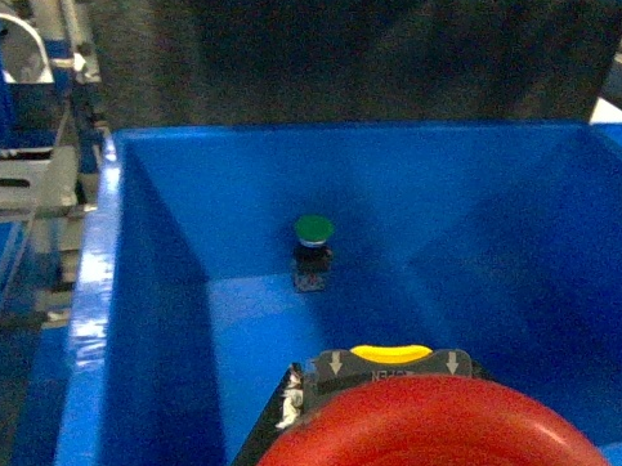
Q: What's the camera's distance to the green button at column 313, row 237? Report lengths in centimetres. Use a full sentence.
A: Looking through the camera, the green button at column 313, row 237 is about 49.2cm away.
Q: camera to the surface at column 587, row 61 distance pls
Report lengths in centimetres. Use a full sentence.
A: From the lens, the surface at column 587, row 61 is about 50.2cm away.
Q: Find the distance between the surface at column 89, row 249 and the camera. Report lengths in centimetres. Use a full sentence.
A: From where the picture was taken, the surface at column 89, row 249 is about 32.3cm away.
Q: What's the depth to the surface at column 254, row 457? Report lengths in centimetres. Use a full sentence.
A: The surface at column 254, row 457 appears at a camera distance of 6.8cm.
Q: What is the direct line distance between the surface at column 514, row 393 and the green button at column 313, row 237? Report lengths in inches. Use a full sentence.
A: The direct distance between the surface at column 514, row 393 and the green button at column 313, row 237 works out to 16.2in.
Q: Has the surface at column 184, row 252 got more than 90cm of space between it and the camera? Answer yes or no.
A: No
